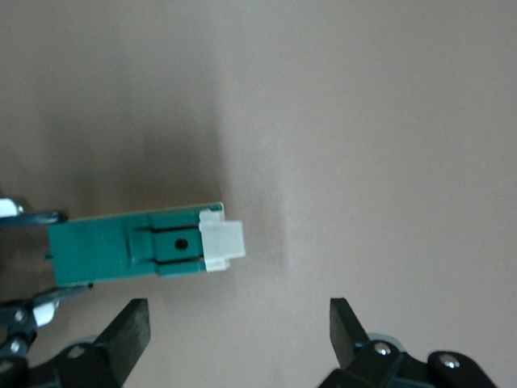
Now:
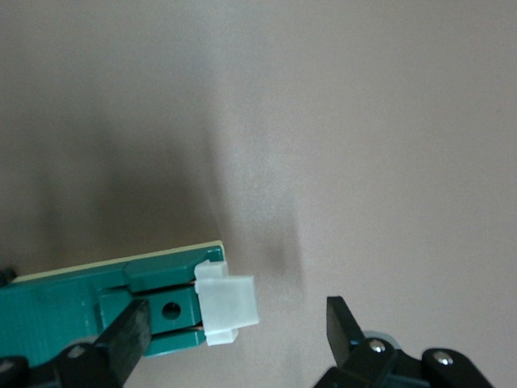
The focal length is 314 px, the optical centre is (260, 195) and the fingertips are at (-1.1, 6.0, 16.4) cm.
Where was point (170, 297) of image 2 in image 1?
[180, 234]
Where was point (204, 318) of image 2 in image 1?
[205, 250]
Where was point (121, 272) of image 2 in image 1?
[146, 216]
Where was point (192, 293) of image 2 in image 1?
[197, 232]
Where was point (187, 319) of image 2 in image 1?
[193, 251]
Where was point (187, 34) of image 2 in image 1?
[203, 38]
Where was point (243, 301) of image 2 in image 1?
[234, 239]
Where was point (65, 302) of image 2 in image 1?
[104, 237]
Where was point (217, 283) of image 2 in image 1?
[215, 224]
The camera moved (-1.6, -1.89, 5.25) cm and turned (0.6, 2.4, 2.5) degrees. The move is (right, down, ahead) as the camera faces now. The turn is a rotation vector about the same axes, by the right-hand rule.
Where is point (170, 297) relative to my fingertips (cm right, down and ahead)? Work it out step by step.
In image 1: (180, 234)
Lens distortion: small
Without the rotation = (180, 234) rotated by (-0.6, -2.4, -2.5) degrees = (168, 242)
Parallax in y = 242 − 297 = -55 px
Pixels from centre = 242 − 195 = 47 px
Depth = (focal length × move down − pixels from centre × move ahead) ÷ parallax = (314 × (-1.89) − 47 × 5.25) ÷ (-55) = (-593.46 − 246.75) ÷ (-55) = -840.21 ÷ (-55) = 15.3 cm
Right of the camera = (x − centre x) × depth ÷ focal length = (170 − 260) × 15.3 ÷ 314 = -4.4 cm
Down from the camera = (y − centre y) × depth ÷ focal length = (297 − 195) × 15.3 ÷ 314 = 5.0 cm
Offset = (right, down, depth) − fingertips = (-4.4, 5.0, 15.3) − (-1.1, 6.0, 16.4) = (-3.3, -1.0, -1.1) cm
Is that point where the fingertips would close? maybe
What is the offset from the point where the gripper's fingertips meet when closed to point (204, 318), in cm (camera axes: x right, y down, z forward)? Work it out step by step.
In image 1: (205, 250)
Lens distortion: small
Without the rotation = (205, 250) rotated by (-0.6, -2.4, -2.5) degrees = (194, 257)
Parallax in y = 257 − 318 = -61 px
Pixels from centre = 257 − 195 = 62 px
Depth = (focal length × move down − pixels from centre × move ahead) ÷ parallax = (314 × (-1.89) − 62 × 5.25) ÷ (-61) = (-593.46 − 325.5) ÷ (-61) = -918.96 ÷ (-61) = 15.1 cm
Right of the camera = (x − centre x) × depth ÷ focal length = (204 − 260) × 15.1 ÷ 314 = -2.7 cm
Down from the camera = (y − centre y) × depth ÷ focal length = (318 − 195) × 15.1 ÷ 314 = 5.9 cm
Offset = (right, down, depth) − fingertips = (-2.7, 5.9, 15.1) − (-1.1, 6.0, 16.4) = (-1.6, -0.1, -1.3) cm
Is that point where the fingertips would close? yes
